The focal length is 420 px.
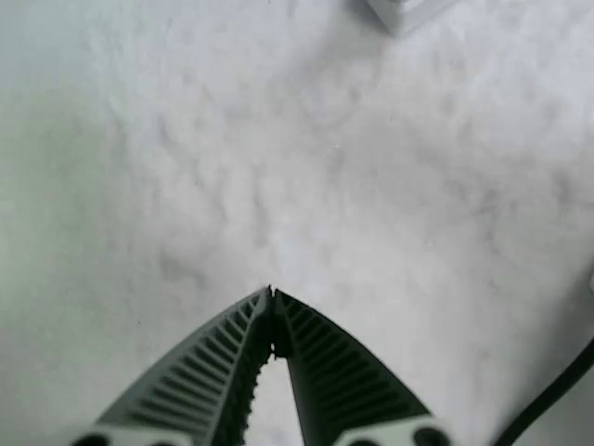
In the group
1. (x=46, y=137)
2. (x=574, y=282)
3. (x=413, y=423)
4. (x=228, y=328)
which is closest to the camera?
(x=413, y=423)

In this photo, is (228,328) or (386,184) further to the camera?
(386,184)

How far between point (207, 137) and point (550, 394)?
15.2 cm

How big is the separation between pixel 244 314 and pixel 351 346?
32mm

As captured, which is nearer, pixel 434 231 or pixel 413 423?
pixel 413 423

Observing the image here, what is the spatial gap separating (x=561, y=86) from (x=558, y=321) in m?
0.081

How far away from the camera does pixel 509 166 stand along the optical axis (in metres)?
0.148

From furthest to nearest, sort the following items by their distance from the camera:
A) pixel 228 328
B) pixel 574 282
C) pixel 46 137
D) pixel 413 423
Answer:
pixel 46 137 > pixel 574 282 > pixel 228 328 > pixel 413 423

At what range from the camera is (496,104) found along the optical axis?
0.490 feet

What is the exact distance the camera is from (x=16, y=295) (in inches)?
6.61

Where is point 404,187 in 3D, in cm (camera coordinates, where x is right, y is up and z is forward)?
(4.2, 1.1, 15.2)

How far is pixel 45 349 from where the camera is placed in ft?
0.545

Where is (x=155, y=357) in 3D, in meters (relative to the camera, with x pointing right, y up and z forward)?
(-0.050, -0.053, 0.161)

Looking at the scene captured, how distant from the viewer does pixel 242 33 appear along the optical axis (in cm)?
15.9

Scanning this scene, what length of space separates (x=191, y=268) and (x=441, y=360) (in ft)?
0.316

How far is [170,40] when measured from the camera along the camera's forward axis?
6.37 inches

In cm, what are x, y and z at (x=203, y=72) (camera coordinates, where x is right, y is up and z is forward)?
(-3.2, 5.5, 16.0)

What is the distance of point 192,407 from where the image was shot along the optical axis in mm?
82

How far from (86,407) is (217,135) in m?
0.116

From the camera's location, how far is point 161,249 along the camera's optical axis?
0.161m

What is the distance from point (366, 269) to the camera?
0.153 meters

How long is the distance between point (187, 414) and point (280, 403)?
0.273ft

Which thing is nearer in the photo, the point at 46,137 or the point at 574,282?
the point at 574,282
